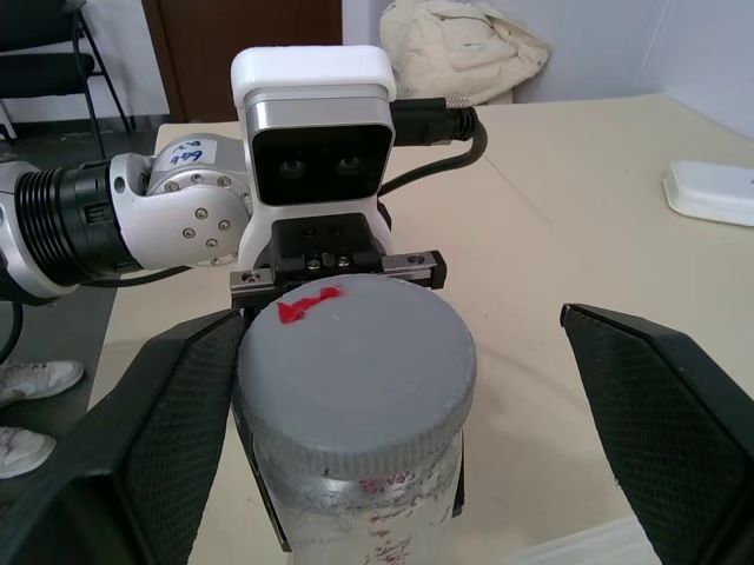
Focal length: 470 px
> In this image, is the grey ribbed lid narrower than 2.8 cm? (yes/no)
no
